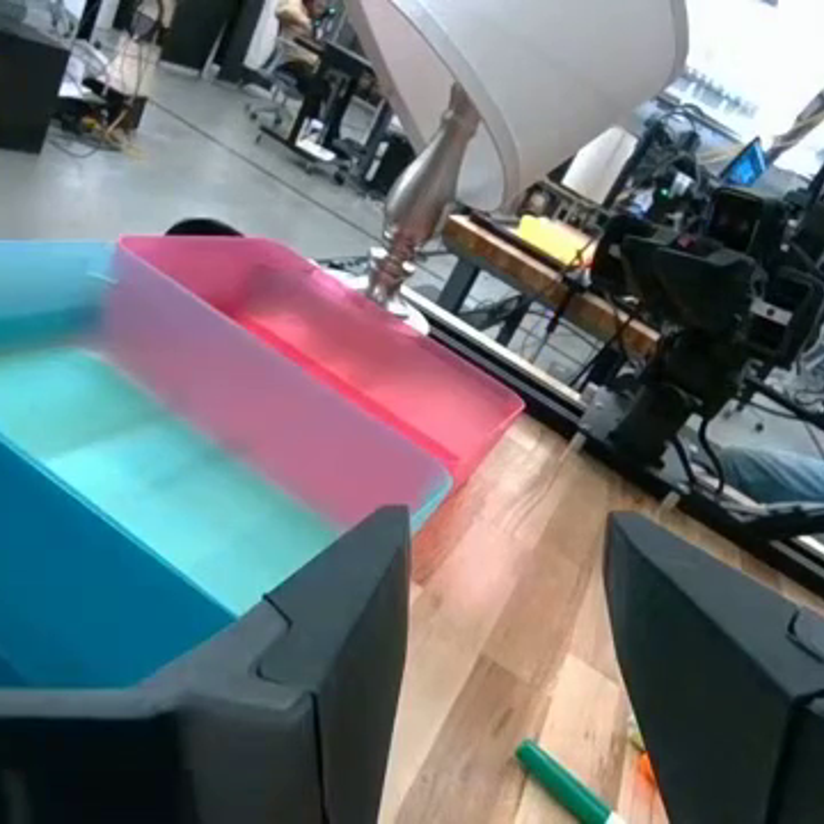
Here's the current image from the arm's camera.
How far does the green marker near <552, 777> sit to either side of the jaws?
Right: 1.3in.
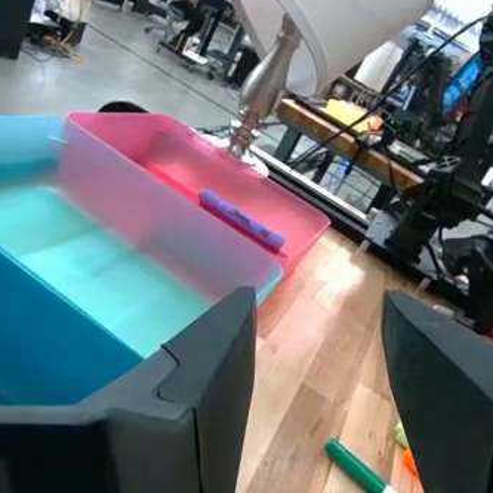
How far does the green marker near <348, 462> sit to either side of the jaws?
Right: 1.3in.
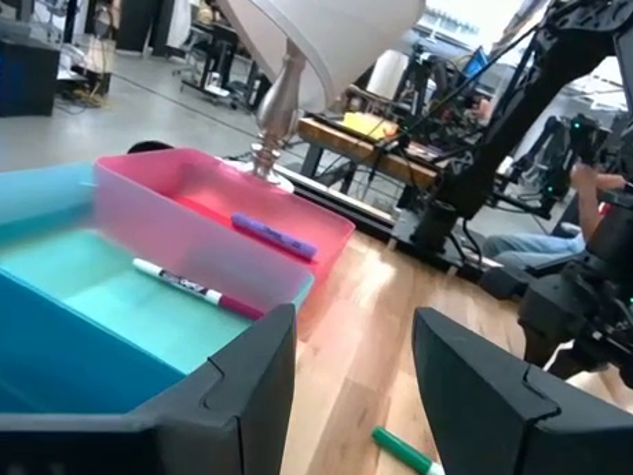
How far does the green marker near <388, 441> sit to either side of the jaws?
Right: 1.5in.
